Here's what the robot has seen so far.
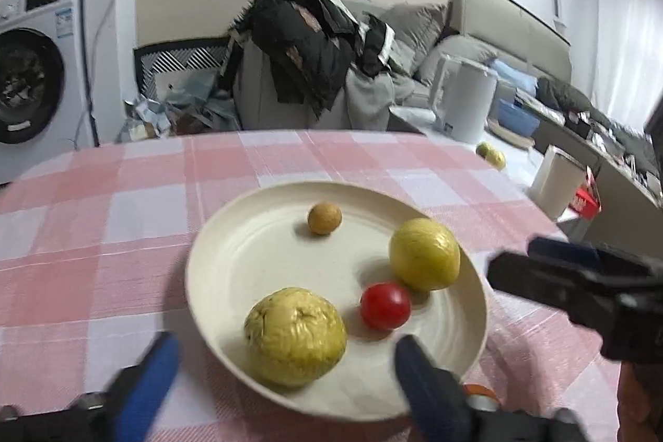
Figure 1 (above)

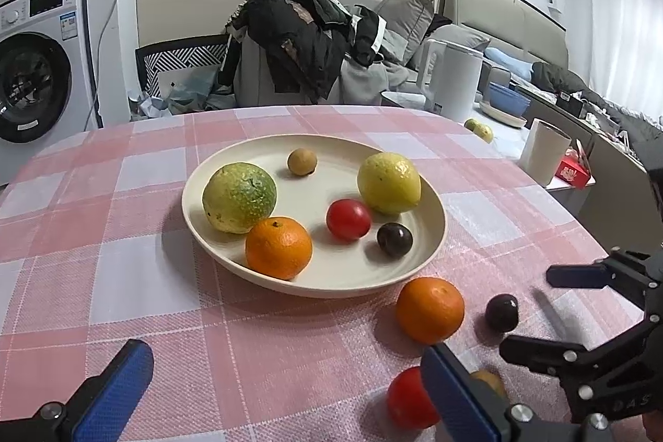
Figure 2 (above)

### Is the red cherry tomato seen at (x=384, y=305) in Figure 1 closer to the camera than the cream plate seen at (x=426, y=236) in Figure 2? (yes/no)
yes

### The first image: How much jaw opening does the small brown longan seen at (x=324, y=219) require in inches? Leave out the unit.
1.1

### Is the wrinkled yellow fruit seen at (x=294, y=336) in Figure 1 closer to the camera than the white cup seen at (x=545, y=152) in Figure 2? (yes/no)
yes

